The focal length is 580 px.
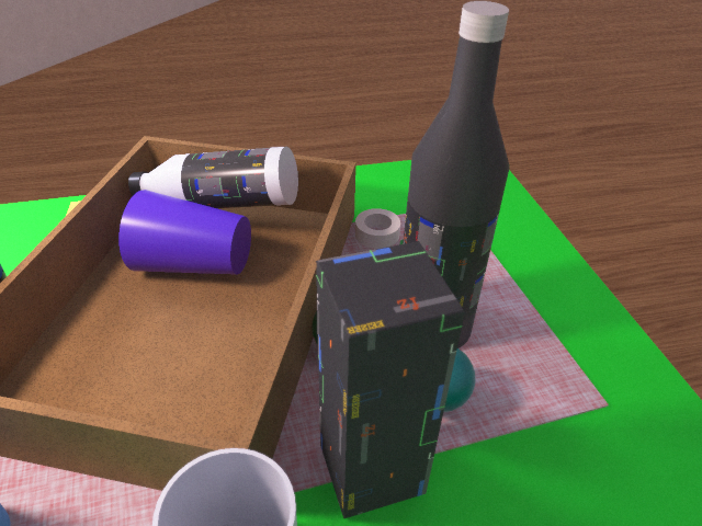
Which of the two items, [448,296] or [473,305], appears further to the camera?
[473,305]

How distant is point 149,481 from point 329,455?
13.6 cm

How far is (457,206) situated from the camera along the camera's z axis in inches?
17.23

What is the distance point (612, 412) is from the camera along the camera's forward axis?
0.504 metres

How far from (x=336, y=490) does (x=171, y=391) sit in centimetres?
17.1

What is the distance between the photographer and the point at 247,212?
27.85 inches

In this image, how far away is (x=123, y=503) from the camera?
431 millimetres

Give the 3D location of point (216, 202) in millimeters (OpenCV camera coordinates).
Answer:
(-142, -65, 614)

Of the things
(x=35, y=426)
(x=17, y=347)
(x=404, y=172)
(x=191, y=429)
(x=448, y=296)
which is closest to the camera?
(x=448, y=296)

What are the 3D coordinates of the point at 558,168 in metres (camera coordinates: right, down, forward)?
(0.938, -0.428, 2.614)

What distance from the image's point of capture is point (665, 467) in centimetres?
46.6

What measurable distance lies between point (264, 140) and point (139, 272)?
2.212 metres

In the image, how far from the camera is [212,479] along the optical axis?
37.7 centimetres

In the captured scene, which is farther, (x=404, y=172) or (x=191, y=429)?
(x=404, y=172)

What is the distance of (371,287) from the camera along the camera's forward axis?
0.324 m

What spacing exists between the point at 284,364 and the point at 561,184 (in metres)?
2.309

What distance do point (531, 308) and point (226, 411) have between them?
0.319 m

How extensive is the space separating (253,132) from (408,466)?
2576mm

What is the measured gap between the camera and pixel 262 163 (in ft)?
1.929

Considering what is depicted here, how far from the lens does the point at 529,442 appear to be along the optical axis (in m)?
0.480

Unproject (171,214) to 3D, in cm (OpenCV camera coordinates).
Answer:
(-17.6, -4.8, 56.8)

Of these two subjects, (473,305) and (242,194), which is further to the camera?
(242,194)

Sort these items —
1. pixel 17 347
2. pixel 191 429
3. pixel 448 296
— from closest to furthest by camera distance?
pixel 448 296, pixel 191 429, pixel 17 347
